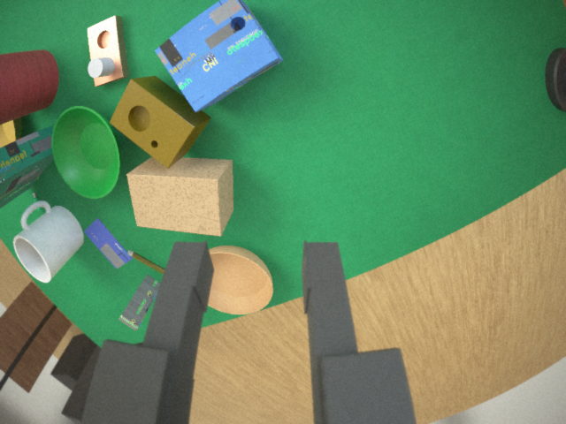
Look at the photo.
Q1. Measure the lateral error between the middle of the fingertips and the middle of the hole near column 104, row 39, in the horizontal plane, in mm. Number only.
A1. 246

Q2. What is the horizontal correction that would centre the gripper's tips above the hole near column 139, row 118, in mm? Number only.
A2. 146

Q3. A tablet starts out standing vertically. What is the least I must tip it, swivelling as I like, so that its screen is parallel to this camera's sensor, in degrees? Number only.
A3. 61

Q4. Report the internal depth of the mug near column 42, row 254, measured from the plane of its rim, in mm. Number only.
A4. 88

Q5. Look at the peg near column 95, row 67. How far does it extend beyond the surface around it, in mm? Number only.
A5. 23

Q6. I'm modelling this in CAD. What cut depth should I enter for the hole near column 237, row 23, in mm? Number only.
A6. 14

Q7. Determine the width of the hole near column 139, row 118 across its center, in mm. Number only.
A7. 27

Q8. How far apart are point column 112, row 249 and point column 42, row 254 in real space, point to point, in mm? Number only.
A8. 123

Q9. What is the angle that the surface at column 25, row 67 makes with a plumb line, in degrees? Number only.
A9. 1

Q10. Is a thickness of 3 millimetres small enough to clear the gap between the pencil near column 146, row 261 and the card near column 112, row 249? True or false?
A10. True

